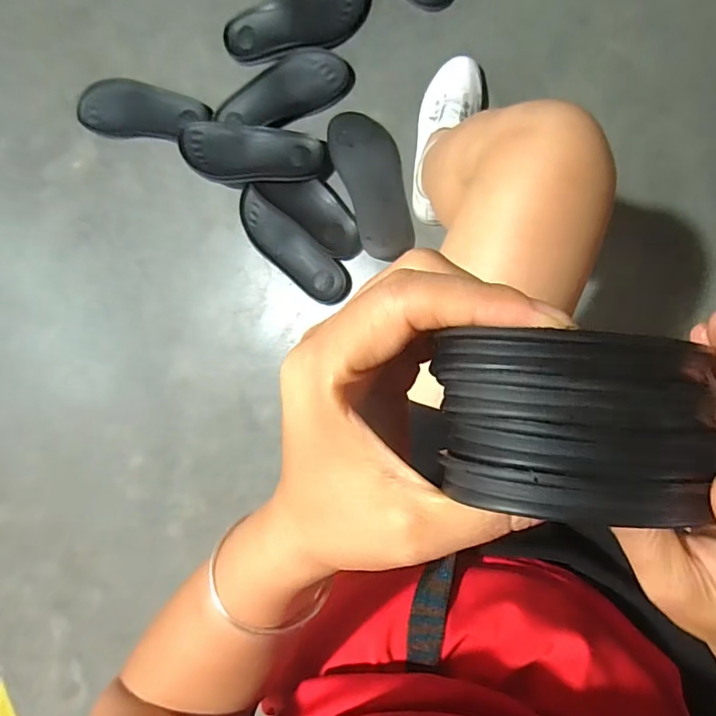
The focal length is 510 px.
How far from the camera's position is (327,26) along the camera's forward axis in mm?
811

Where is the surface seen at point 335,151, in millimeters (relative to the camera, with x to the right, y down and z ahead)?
(-31, -325, 820)

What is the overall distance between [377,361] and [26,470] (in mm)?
1030

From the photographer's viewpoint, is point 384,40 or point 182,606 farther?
point 384,40

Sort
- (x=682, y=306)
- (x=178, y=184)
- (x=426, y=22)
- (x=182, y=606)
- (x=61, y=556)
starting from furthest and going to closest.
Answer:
1. (x=61, y=556)
2. (x=178, y=184)
3. (x=426, y=22)
4. (x=682, y=306)
5. (x=182, y=606)

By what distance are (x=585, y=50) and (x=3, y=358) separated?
1078mm

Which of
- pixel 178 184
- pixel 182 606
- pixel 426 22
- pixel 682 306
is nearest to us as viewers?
pixel 182 606

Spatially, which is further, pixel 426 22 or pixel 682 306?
pixel 426 22

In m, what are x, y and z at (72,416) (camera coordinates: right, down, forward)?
(-0.494, 0.103, 0.953)

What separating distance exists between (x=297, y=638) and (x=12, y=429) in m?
0.859

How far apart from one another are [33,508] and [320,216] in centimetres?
73.2

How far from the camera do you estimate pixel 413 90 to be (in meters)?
0.797

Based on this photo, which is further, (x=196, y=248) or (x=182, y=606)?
(x=196, y=248)

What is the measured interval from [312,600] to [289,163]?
724 millimetres

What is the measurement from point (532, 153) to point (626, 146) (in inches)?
19.16

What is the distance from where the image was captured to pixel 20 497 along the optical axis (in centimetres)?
97.6

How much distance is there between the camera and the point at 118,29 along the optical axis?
34.77 inches

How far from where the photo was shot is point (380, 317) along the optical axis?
5.60 inches

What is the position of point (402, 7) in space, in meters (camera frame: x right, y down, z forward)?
(0.072, -0.536, 0.792)

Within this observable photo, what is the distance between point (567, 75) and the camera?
0.731m

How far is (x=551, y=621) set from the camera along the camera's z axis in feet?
0.975

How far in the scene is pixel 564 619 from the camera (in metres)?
0.300

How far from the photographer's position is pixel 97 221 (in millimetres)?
935
